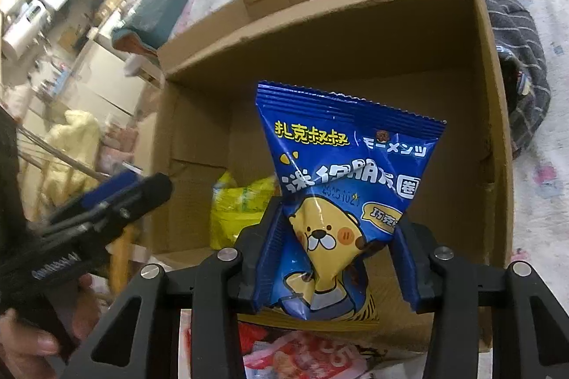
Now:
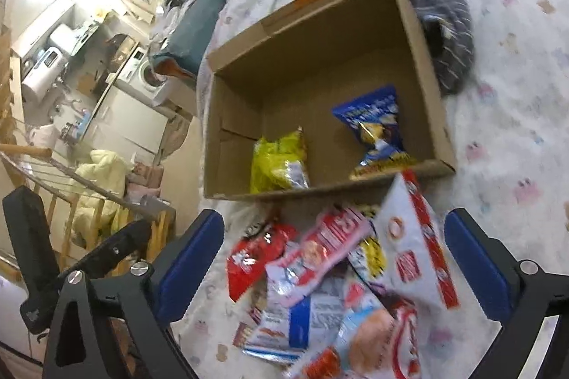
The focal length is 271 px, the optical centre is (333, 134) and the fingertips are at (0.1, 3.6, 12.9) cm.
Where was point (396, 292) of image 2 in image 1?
out of view
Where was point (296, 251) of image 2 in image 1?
[266, 356]
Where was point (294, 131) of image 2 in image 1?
[269, 176]
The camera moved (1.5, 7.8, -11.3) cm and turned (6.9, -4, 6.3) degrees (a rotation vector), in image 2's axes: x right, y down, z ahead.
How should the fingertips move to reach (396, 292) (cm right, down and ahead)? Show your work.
Same point in image 1: out of view, so can't triangulate
Depth by eye ≈ 16.1 cm
Right of the camera ≈ 4.3 cm
Down from the camera ≈ 10.9 cm
Offset = (right, down, depth) - fingertips = (4.3, 10.9, 16.1) - (0.1, 3.6, 12.9) = (4.2, 7.3, 3.2) cm
Between the fingers? no
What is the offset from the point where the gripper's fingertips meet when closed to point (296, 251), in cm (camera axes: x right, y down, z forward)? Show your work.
Same point in image 1: (266, 356)
Lens distortion: too large to triangulate
Depth by eye ≈ 24.5 cm
Right of the camera ≈ -3.7 cm
Down from the camera ≈ 11.4 cm
Offset = (right, down, depth) - fingertips = (-3.7, 11.4, 24.5) - (0.1, 3.6, 12.9) = (-3.8, 7.8, 11.6) cm
Between the fingers? no
